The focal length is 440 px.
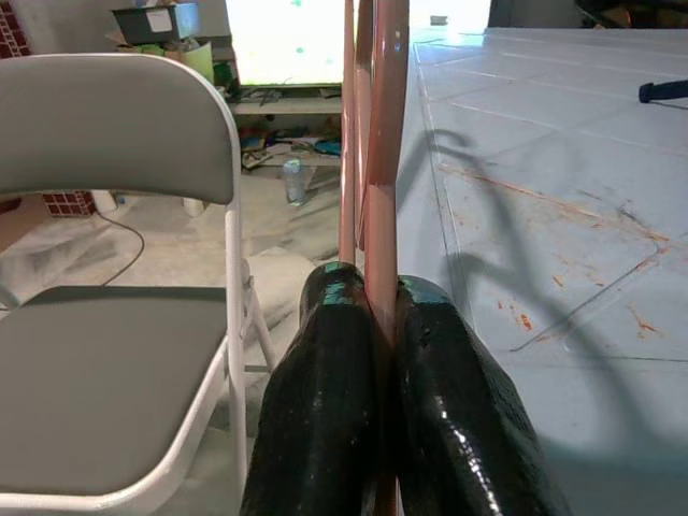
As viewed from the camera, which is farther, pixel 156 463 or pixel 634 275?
pixel 156 463

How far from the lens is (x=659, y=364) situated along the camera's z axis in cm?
13.7

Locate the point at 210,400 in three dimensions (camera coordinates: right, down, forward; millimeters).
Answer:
(-178, 180, 552)

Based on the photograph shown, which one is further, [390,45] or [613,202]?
[613,202]

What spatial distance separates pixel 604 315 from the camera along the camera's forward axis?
0.506 feet

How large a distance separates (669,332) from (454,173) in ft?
0.462

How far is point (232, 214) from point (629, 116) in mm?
456

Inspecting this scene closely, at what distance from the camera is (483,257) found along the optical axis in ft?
0.604

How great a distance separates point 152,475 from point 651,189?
491 millimetres

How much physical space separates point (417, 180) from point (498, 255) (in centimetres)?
8.2

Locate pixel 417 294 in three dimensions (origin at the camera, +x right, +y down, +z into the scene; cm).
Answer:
(1.2, 0.6, 7.8)

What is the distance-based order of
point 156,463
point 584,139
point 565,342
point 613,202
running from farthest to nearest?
point 156,463
point 584,139
point 613,202
point 565,342

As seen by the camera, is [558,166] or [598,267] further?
[558,166]

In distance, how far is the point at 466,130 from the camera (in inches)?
12.73

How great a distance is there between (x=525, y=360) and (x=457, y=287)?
0.039m

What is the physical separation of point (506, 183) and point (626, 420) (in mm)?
150

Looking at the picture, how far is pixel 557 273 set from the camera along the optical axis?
17.4 centimetres

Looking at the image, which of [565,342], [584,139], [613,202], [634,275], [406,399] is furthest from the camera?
[584,139]

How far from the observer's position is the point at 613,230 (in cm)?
20.0

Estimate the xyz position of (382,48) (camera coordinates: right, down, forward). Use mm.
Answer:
(6, -38, 80)

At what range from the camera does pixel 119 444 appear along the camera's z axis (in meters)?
0.463

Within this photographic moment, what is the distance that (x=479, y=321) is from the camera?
5.98 inches

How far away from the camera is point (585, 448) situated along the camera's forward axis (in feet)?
0.382
